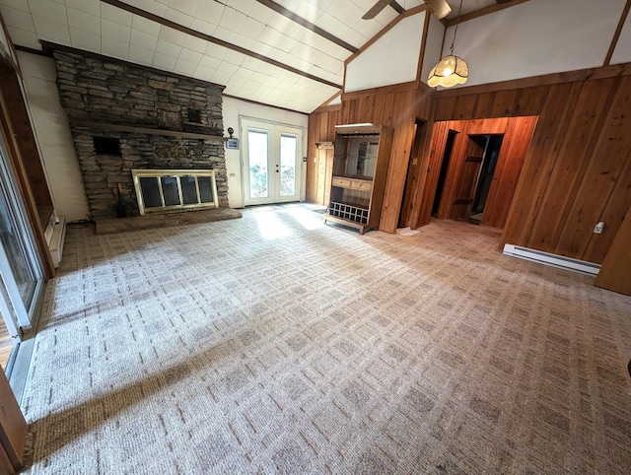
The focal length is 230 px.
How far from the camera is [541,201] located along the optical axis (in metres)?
3.27

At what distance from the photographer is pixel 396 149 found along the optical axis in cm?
402

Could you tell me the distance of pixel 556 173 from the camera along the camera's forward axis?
10.2ft

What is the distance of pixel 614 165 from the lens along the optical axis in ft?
9.02

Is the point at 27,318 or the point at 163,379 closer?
the point at 163,379

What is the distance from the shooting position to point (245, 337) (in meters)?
1.70

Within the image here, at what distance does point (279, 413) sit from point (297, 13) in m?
4.56

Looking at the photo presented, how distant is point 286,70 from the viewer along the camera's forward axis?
4363mm

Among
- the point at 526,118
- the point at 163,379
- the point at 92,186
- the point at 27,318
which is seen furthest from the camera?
the point at 526,118

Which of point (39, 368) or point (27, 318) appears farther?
point (27, 318)

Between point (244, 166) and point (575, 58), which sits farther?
point (244, 166)

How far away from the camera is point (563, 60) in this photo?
2896mm

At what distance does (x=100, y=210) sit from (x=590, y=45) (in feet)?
23.2

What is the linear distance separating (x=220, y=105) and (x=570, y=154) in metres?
5.66

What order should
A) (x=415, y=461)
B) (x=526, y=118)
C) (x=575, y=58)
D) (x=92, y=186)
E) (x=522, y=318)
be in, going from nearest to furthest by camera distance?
(x=415, y=461)
(x=522, y=318)
(x=575, y=58)
(x=92, y=186)
(x=526, y=118)

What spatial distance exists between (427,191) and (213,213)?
4290 mm

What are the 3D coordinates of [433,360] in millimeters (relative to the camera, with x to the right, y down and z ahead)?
(802, 835, 1592)

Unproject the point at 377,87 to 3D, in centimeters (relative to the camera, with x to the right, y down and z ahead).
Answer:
(107, -261, 406)

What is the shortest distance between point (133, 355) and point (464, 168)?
6401 mm

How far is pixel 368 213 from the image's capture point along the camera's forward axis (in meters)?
4.16

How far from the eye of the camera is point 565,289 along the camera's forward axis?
2629mm

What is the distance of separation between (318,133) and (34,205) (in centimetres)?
530

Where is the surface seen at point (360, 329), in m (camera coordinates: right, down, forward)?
(0.35, 0.72, 1.84)
